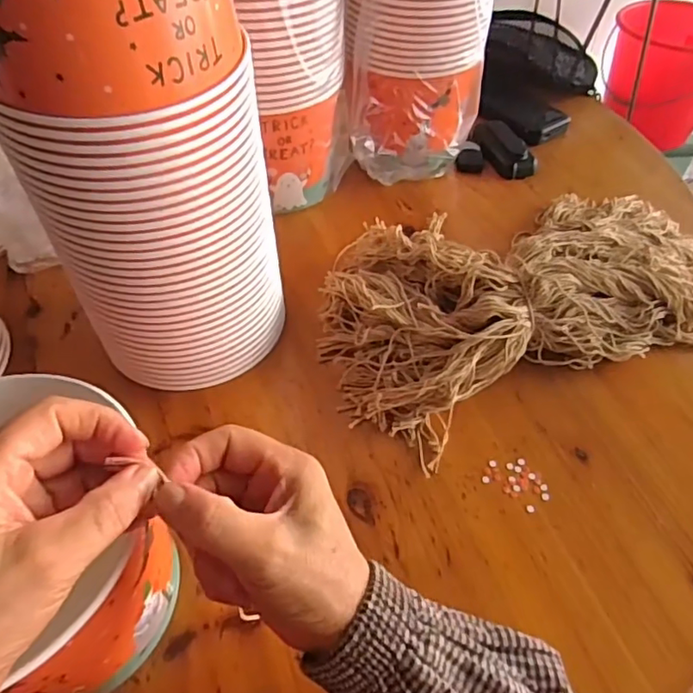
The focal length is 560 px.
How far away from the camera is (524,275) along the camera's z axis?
49.2 centimetres

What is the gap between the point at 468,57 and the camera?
1.887 ft

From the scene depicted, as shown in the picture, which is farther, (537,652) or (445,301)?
(445,301)

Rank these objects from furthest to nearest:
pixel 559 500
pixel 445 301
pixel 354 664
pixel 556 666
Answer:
pixel 445 301 > pixel 559 500 > pixel 556 666 > pixel 354 664

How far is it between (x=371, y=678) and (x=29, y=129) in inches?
13.52

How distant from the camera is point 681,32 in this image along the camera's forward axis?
4.192 ft

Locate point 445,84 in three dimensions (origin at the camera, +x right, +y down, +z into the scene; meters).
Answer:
(0.108, -0.284, 0.589)

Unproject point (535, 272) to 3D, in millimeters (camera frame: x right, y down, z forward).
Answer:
(169, -67, 489)

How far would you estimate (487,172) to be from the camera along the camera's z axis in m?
0.69

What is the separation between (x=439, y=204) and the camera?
0.67 m

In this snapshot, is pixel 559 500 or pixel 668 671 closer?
pixel 668 671

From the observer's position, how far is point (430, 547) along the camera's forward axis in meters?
0.40

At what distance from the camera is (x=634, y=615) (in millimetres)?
370

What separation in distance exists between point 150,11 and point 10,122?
11.3 centimetres

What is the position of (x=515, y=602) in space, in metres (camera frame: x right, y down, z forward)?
(0.114, 0.172, 0.378)

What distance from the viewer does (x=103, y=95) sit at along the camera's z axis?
29.2cm

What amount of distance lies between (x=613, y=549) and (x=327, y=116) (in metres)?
0.47

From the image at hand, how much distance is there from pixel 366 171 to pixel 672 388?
41.0cm

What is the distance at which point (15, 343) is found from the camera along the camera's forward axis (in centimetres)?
52.8

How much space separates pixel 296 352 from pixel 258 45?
0.881ft

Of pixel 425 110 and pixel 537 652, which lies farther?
pixel 425 110

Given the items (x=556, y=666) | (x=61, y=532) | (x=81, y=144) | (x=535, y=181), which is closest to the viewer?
(x=61, y=532)

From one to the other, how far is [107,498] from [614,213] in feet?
1.80
